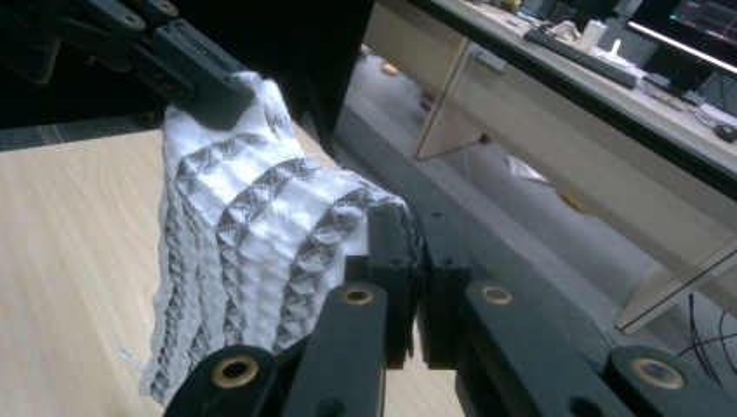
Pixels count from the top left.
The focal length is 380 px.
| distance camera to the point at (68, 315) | 37.3 centimetres |
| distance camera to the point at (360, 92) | 229.6 centimetres |
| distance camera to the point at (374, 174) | 177.0 centimetres |
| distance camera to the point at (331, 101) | 168.5 centimetres |
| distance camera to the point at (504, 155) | 226.9 centimetres |
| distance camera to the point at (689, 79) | 153.9 centimetres |
